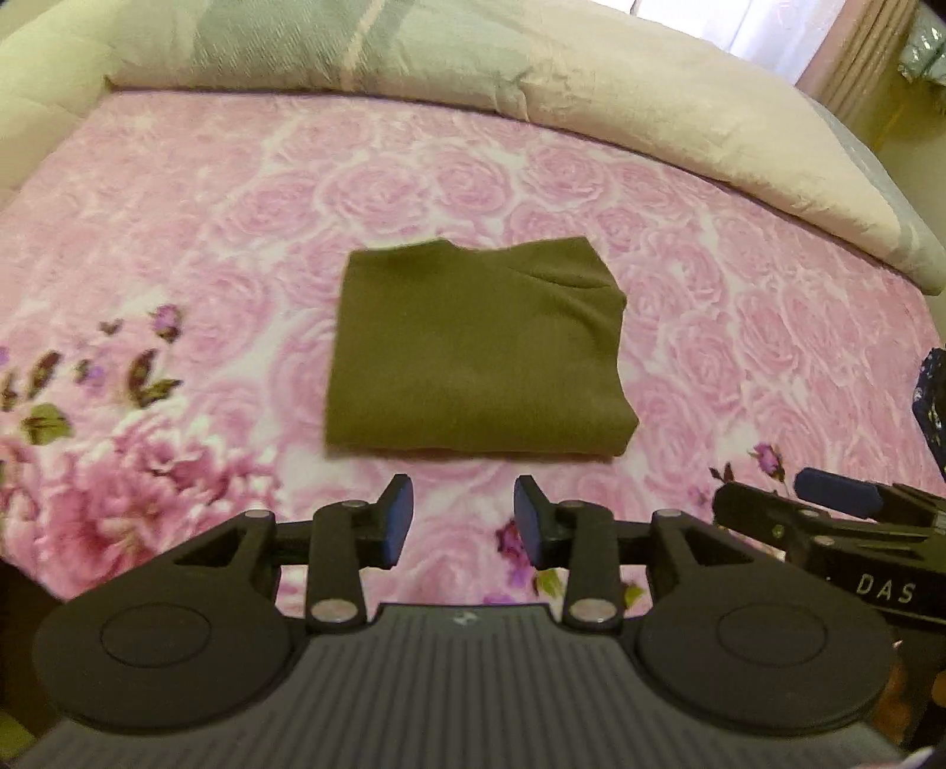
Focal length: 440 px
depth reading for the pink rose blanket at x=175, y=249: 39.7 cm
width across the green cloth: 23.1 cm
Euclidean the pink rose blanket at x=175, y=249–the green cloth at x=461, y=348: 34.5 cm
